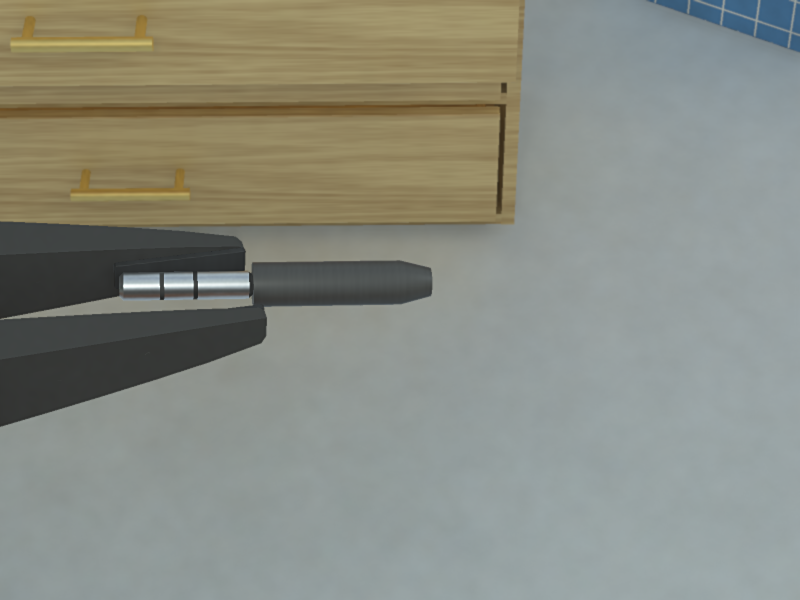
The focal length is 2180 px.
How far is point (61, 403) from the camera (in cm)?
47.1
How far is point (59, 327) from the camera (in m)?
0.466
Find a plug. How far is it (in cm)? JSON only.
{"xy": [289, 284], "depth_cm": 49.0}
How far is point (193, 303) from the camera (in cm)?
187.4
